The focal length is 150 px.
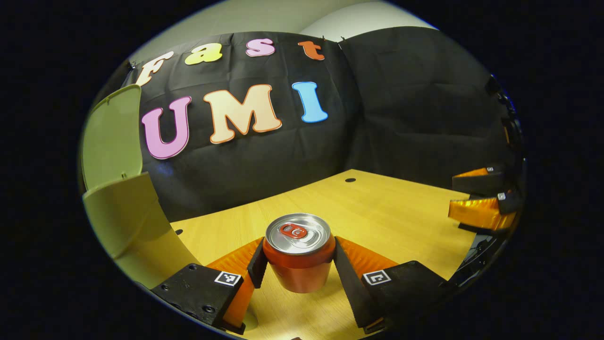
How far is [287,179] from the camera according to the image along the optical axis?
2.304ft

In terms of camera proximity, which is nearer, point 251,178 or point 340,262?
point 340,262

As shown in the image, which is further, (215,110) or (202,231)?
(215,110)

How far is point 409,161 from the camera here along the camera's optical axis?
2.337ft

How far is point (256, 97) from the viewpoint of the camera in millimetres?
594

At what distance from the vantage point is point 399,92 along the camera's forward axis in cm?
57.8

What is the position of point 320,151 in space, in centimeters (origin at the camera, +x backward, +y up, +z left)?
(-74.9, 11.2, -9.4)

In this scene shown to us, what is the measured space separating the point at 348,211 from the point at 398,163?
0.58 m

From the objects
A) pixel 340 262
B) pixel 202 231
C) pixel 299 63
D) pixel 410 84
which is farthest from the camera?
pixel 299 63

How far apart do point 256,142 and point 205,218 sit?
0.45 m

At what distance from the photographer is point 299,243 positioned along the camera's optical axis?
3.78 inches

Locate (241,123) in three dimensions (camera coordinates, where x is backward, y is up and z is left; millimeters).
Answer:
(-578, 234, 258)

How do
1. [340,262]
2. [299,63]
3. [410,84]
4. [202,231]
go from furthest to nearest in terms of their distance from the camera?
[299,63] → [410,84] → [202,231] → [340,262]

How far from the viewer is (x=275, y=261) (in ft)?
0.31

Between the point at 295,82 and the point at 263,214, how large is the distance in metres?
0.74

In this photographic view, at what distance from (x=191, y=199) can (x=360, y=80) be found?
114.8 centimetres

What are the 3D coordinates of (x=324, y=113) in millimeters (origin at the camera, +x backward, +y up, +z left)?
(-733, 348, -121)

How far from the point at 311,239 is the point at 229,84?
2.487ft

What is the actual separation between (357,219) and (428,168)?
657mm

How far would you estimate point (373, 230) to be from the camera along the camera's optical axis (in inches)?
12.62

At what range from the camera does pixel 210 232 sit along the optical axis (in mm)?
413

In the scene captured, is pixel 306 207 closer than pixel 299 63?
Yes

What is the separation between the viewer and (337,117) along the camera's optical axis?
75.0 centimetres
